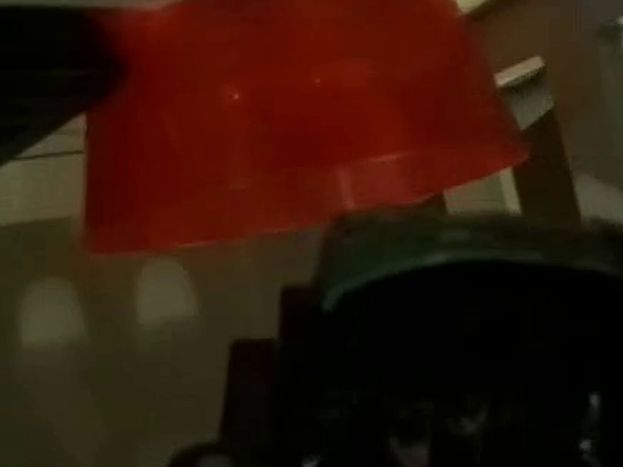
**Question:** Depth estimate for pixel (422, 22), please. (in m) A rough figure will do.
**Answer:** approximately 0.25 m

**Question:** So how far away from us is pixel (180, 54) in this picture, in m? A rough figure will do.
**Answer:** approximately 0.24 m

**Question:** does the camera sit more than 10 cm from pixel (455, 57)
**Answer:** yes

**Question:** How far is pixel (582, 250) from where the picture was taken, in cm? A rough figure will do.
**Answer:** approximately 16 cm

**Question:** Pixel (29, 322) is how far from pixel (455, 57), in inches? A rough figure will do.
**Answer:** approximately 8 in

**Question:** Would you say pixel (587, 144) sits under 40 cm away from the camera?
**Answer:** yes

